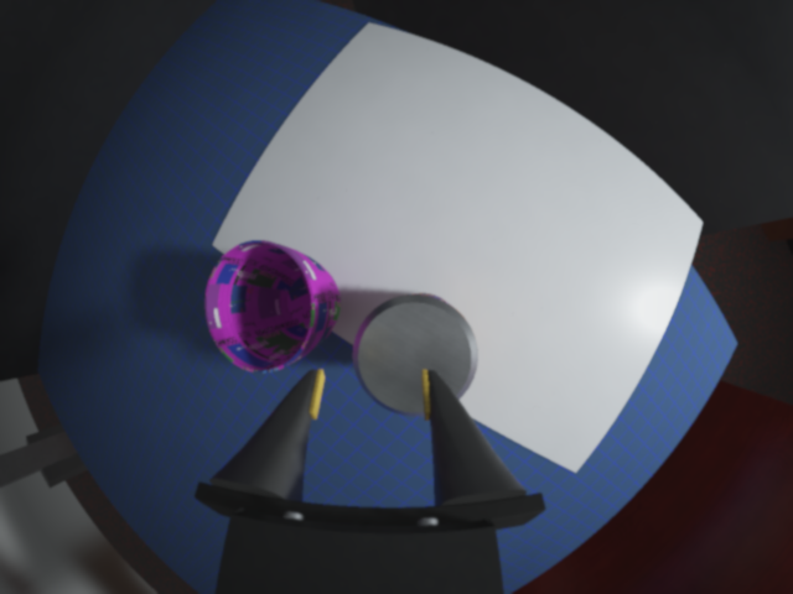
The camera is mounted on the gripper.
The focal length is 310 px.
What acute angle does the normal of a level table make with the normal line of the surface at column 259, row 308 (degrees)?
79
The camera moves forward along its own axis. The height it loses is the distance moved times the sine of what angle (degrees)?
83
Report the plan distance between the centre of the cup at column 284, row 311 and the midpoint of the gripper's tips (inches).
4
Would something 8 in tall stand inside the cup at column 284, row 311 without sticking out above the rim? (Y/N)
N
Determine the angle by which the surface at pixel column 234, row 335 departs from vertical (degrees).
2
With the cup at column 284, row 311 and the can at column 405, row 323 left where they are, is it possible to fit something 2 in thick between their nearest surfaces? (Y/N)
N
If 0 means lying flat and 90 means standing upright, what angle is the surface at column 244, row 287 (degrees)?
84
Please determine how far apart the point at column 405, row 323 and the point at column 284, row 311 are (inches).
7
